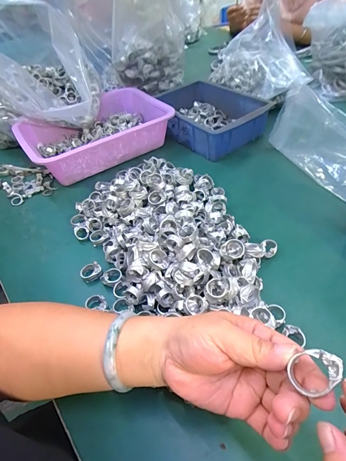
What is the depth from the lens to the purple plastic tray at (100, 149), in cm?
60.9
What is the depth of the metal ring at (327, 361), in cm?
17.1
